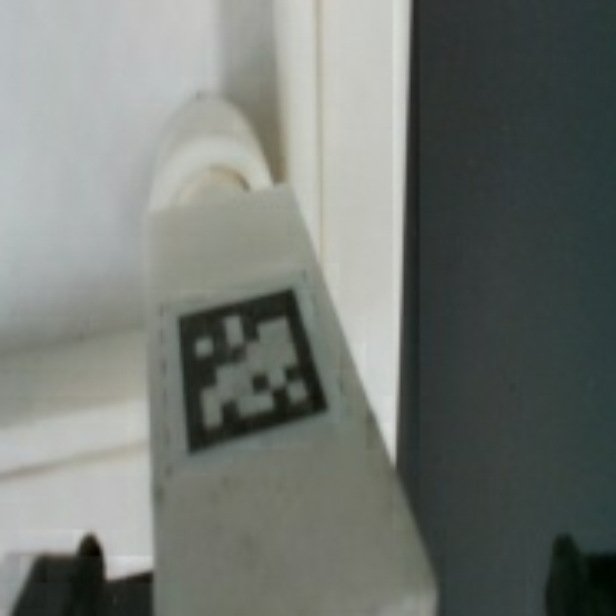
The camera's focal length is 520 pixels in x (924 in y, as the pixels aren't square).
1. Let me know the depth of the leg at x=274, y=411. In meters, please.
Close to 0.07 meters.
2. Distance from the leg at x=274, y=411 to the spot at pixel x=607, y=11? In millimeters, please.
Somewhere around 142 millimeters.
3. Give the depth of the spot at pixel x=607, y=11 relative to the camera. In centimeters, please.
Its depth is about 16 centimeters.
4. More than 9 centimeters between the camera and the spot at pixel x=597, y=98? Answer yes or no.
yes
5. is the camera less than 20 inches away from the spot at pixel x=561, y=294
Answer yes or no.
yes
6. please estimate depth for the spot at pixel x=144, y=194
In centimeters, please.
The camera is 14 centimeters from the spot at pixel x=144, y=194.
